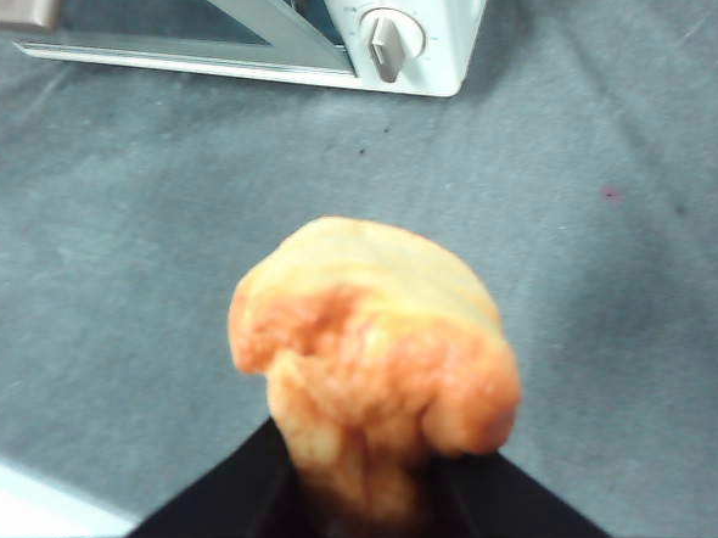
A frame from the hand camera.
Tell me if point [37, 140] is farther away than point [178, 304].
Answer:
yes
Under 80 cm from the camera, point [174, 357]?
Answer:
yes
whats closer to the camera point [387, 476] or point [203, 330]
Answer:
point [387, 476]
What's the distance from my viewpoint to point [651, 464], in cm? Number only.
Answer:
26.4
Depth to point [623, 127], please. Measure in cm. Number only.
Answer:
32.5
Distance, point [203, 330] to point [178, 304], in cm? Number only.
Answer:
2.8
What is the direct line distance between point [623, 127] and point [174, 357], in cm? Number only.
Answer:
30.9
